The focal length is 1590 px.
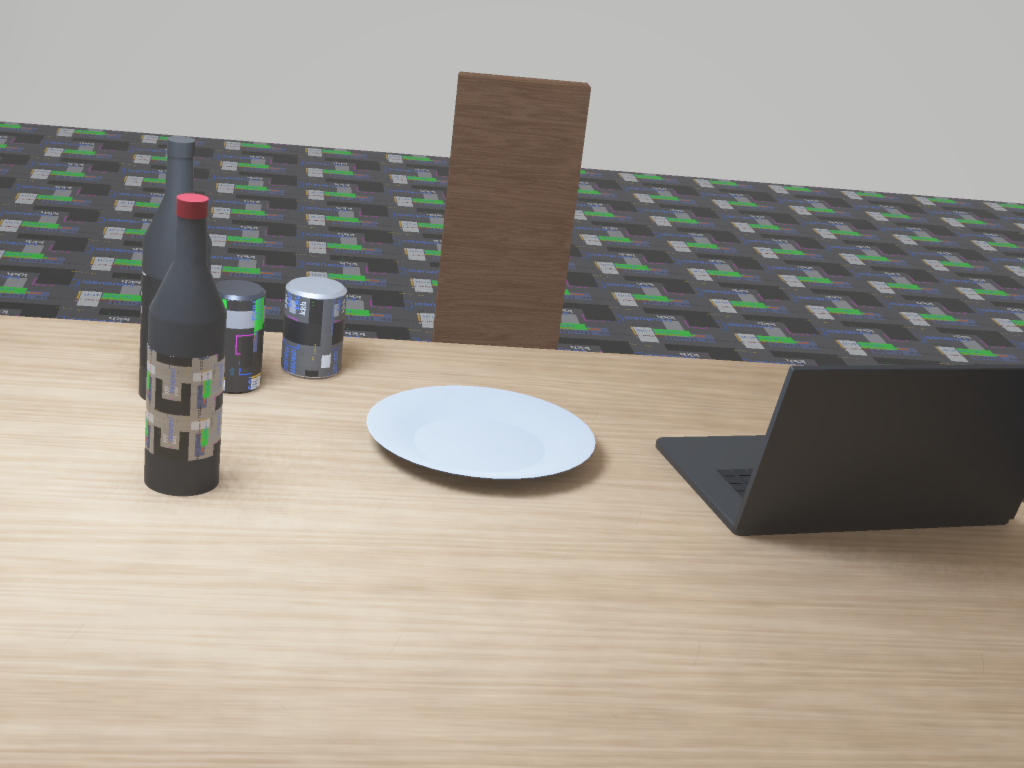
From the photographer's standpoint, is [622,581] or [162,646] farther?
[622,581]

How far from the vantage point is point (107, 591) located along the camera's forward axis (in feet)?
4.641

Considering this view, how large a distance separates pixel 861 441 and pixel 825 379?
0.105m

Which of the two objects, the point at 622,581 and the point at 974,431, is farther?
the point at 974,431

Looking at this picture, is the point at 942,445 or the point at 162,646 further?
the point at 942,445

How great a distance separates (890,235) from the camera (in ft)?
19.863

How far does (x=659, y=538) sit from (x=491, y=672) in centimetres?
33.6

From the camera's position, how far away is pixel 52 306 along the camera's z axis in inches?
170.26

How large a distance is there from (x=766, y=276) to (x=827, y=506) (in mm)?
3757

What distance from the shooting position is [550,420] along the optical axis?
186.2 cm

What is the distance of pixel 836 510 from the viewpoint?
1676 millimetres

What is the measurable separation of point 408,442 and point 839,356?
10.137ft

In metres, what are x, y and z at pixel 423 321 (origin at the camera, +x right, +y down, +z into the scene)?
(-0.253, -0.179, 4.547)

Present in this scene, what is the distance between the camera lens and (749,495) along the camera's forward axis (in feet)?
5.338

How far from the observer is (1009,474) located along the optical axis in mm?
1712

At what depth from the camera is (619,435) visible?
188.0 centimetres

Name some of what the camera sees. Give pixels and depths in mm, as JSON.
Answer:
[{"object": "laptop", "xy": [869, 452], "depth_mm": 1634}, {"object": "bottle", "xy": [185, 365], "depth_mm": 1553}]

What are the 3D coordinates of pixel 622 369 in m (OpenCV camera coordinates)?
(0.145, -0.019, 2.090)
